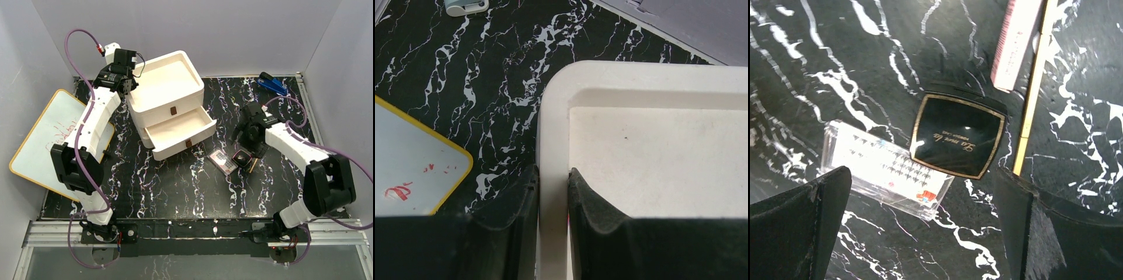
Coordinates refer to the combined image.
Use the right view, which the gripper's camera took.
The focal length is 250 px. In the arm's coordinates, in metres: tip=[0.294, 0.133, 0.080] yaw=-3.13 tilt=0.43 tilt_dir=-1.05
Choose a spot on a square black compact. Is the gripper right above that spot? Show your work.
Square black compact: at (958, 135)
Going straight down, the gripper lands at: (936, 135)
Error right in the picture ≈ 0.016 m
Error up in the picture ≈ 0.002 m
Picture right, in the arm's axes = (cos(yaw), sin(yaw)) = (cos(-3.13), sin(-3.13)) = (-1.000, -0.012)
Picture up, in the arm's axes = (-sin(yaw), cos(yaw)) = (0.012, -1.000)
Move = error right · picture right + error up · picture up = 0.016 · (-1.000, -0.012) + 0.002 · (0.012, -1.000) = (-0.016, -0.002) m
Target = tip + move = (0.294, 0.133) + (-0.016, -0.002) = (0.278, 0.131) m
Distance to move = √((-0.016)² + (-0.002)²) = 0.016 m
Lined up (within 0.02 m)? 0.016 < 0.02, so yes
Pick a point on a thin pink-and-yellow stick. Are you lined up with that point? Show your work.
Thin pink-and-yellow stick: at (1034, 87)
Going straight down, the gripper lands at: (936, 135)
Error right in the picture ≈ 0.066 m
Error up in the picture ≈ 0.036 m
Picture right, in the arm's axes = (cos(yaw), sin(yaw)) = (cos(-3.13), sin(-3.13)) = (-1.000, -0.012)
Picture up, in the arm's axes = (-sin(yaw), cos(yaw)) = (0.012, -1.000)
Move = error right · picture right + error up · picture up = 0.066 · (-1.000, -0.012) + 0.036 · (0.012, -1.000) = (-0.066, -0.037) m
Target = tip + move = (0.294, 0.133) + (-0.066, -0.037) = (0.228, 0.096) m
Distance to move = √((-0.066)² + (-0.037)²) = 0.076 m
Lined up (within 0.02 m)? 0.076 ≥ 0.02, so no
